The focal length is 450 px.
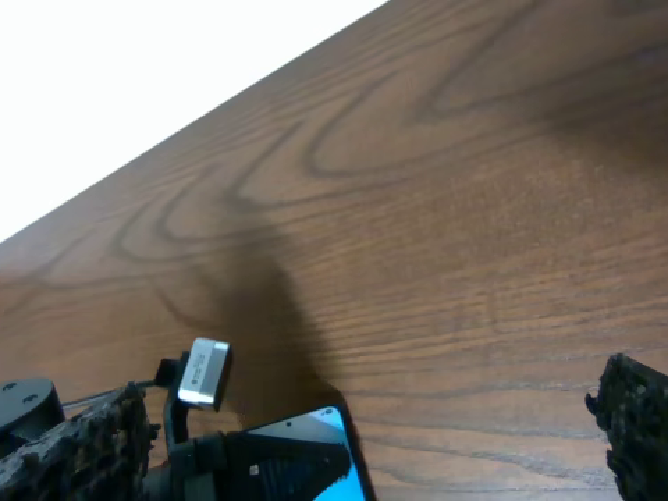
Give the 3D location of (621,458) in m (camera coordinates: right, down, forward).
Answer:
(0.054, 0.039, 0.081)

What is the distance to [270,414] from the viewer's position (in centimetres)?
36.1

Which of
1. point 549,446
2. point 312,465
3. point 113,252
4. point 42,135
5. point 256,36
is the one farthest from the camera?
point 113,252

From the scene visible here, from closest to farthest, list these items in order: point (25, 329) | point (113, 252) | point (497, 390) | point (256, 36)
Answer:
point (497, 390), point (256, 36), point (113, 252), point (25, 329)

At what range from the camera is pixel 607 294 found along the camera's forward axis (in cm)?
23.6

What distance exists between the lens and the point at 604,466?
0.738 feet

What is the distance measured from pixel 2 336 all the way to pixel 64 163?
320 millimetres

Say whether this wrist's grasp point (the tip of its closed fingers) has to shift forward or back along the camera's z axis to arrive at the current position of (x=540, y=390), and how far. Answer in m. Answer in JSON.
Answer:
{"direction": "forward", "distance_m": 0.154}

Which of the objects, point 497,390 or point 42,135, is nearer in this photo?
point 497,390

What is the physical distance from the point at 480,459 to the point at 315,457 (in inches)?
4.07

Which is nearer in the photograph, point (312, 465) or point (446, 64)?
point (312, 465)

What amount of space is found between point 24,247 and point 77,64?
0.411m

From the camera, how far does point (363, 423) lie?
31.1 cm

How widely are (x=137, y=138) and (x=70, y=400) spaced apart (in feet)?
1.032

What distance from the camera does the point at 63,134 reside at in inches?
19.05

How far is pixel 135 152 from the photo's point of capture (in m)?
0.533

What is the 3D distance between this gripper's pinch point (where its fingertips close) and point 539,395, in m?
0.196

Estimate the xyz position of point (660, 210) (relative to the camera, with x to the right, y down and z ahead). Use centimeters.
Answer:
(17.2, -2.1, 22.8)

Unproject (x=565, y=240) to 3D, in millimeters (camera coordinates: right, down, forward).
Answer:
(134, -6, 253)

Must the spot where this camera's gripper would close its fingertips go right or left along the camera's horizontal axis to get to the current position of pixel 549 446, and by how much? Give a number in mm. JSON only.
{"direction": "right", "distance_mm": 114}

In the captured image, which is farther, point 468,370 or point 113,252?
point 113,252

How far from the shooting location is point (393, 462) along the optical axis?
29.4 centimetres

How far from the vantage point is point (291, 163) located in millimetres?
390

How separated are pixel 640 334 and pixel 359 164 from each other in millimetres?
215

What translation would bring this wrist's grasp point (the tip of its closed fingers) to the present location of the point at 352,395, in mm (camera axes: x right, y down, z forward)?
(9, 69, 225)

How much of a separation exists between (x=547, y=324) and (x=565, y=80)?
0.149m

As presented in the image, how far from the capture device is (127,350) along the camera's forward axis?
48.9cm
